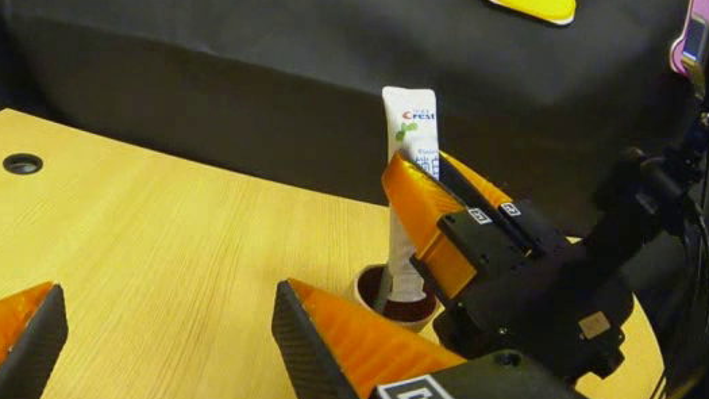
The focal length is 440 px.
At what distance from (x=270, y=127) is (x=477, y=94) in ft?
0.986

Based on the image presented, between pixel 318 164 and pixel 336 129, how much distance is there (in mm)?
70

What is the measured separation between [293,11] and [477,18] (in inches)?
10.07

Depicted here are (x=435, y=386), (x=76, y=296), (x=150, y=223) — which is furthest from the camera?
(x=150, y=223)

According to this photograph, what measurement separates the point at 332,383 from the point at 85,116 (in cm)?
64.0

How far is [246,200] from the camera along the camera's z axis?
1.851 feet

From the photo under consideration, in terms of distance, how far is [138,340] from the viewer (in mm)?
297

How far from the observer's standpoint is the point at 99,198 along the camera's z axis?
430 mm

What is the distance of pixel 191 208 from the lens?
19.37 inches

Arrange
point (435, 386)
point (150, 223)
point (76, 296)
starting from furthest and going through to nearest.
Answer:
point (150, 223)
point (76, 296)
point (435, 386)

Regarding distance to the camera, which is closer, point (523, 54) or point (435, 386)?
point (435, 386)

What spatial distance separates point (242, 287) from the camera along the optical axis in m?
0.411

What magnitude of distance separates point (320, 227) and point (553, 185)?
402 mm

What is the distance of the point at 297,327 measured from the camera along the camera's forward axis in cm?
13.3

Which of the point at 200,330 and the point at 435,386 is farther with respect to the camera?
the point at 200,330

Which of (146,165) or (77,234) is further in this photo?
(146,165)

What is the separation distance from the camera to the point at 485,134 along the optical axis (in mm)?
609

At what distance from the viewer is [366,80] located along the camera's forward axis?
1.853 feet

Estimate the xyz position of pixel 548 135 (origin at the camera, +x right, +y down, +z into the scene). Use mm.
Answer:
(308, -87, 616)

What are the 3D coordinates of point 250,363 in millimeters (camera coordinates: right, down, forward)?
(-71, 155, 329)

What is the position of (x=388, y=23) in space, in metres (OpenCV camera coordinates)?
(0.059, -0.255, 0.535)

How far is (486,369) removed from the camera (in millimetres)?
99

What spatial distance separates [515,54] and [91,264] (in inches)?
23.07
